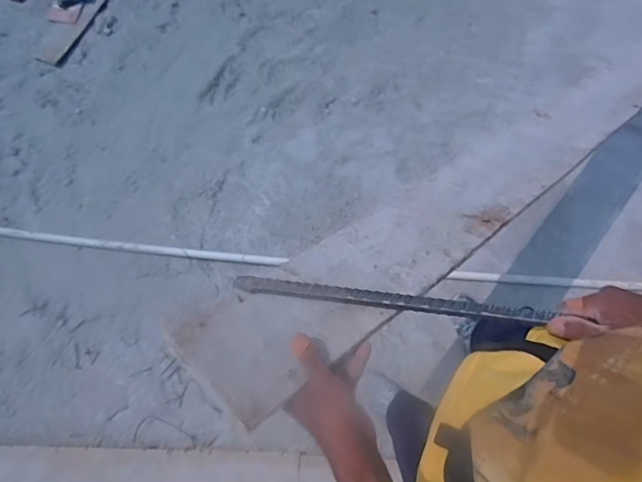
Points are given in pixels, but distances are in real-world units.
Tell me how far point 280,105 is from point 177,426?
115.0 centimetres

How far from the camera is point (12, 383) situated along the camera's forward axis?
1.448 metres

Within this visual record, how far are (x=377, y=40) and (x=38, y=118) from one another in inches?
51.48

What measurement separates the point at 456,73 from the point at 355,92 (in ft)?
1.316

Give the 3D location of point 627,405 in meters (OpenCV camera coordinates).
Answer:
(0.212, 0.114, 0.322)

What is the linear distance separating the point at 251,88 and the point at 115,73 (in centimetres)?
52.7

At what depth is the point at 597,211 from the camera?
5.070 feet

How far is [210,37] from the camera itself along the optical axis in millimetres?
1888

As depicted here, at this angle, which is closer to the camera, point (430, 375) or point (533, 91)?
point (430, 375)

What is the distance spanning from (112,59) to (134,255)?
801mm

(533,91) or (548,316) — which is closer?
(548,316)

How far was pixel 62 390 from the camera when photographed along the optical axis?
4.737 feet

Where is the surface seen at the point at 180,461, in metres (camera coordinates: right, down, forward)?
(-0.384, 0.605, 1.281)

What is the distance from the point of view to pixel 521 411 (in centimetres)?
39.7

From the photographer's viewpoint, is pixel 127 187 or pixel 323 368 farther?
pixel 127 187

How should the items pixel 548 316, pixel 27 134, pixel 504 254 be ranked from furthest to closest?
pixel 27 134 > pixel 504 254 > pixel 548 316

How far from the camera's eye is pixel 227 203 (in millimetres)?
1659

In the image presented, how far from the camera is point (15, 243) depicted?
159.7 cm

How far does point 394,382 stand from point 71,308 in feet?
3.489

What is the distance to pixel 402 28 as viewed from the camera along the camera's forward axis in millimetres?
1860

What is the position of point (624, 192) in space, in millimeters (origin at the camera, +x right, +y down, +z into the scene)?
(1013, -162, 1557)

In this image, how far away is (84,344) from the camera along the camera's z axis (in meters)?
1.489

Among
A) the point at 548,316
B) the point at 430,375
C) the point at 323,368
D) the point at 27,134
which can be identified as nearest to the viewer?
the point at 323,368
